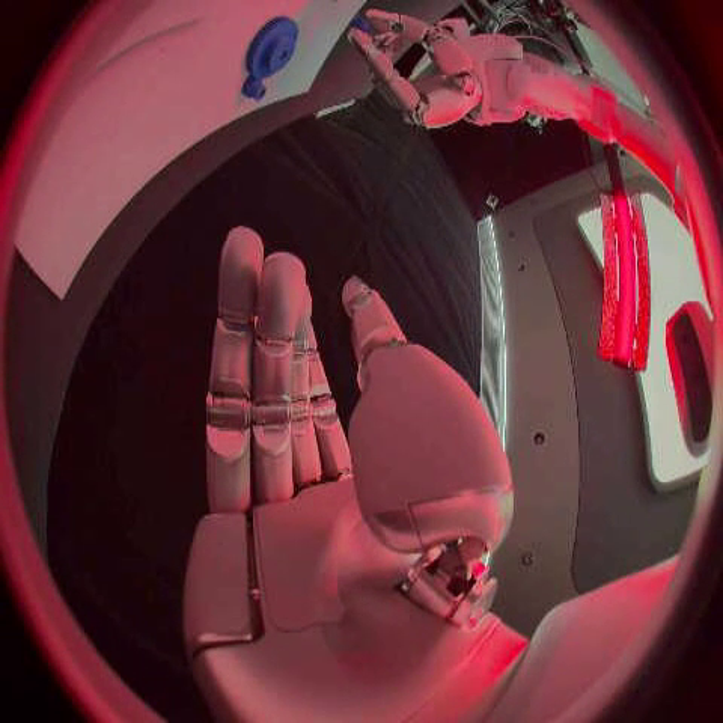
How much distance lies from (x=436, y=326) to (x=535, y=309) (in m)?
1.34

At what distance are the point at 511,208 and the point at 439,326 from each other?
2.42 m

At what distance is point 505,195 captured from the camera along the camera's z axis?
208.1 centimetres

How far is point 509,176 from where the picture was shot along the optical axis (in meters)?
1.85

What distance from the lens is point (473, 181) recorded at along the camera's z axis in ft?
7.21

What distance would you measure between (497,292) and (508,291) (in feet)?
0.47

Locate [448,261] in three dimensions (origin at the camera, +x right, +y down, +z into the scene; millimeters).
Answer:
(744, -649, 1474)

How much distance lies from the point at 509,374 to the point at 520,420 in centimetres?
39.2

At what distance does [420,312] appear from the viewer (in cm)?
108.0

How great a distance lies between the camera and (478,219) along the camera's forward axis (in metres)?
2.60

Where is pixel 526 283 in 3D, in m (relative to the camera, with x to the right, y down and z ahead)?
(1.832, -0.667, 1.674)

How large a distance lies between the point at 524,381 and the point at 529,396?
0.418 feet

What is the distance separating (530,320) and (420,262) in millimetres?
1395

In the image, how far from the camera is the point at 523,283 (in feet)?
5.61

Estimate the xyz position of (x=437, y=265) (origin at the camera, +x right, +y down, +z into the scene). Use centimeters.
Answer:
(57.7, -54.3, 131.6)

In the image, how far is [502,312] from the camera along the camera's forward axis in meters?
1.89

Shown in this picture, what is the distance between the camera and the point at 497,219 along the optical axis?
7.440ft

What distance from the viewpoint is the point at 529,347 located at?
1.50 meters

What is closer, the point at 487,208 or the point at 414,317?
the point at 414,317
